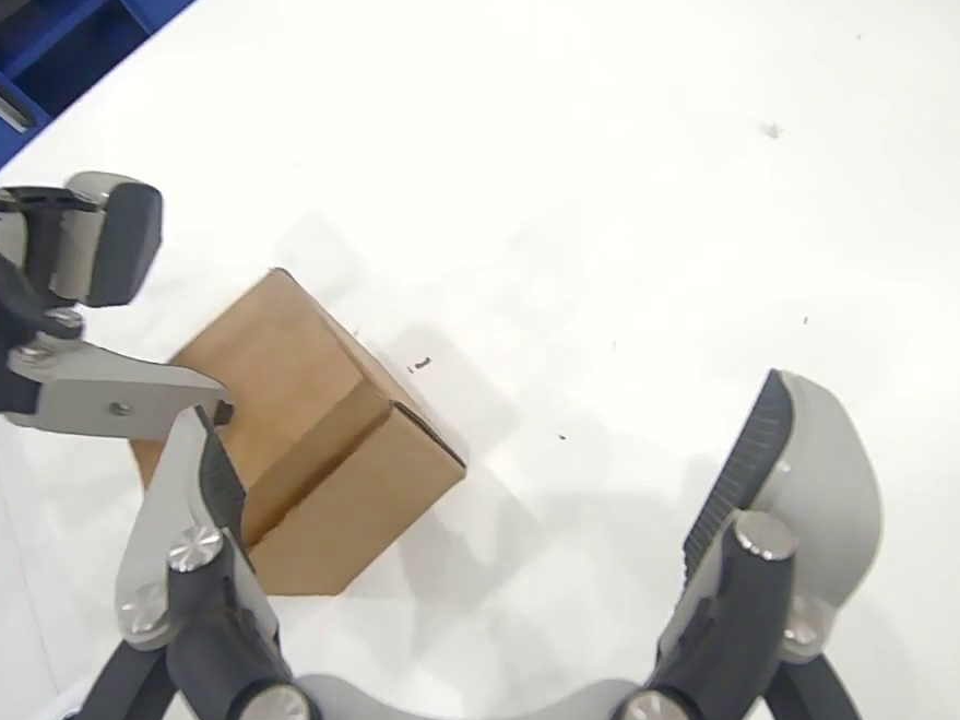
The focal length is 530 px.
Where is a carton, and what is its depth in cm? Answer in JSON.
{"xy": [310, 447], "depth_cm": 14.8}
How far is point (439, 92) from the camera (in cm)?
33.6
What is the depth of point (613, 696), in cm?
6.1
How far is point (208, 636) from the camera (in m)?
0.068
